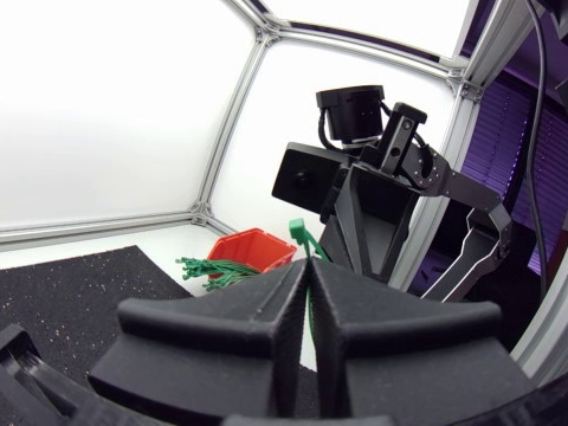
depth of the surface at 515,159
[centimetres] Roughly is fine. 182 centimetres, roughly.
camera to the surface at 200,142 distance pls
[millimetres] The surface at 200,142 sits about 882 millimetres away.
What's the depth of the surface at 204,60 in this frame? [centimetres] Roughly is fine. 71 centimetres.
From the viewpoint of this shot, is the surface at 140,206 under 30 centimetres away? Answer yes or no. no
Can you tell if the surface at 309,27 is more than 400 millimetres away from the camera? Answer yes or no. yes
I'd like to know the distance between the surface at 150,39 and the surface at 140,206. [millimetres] Somewhere around 491 millimetres.
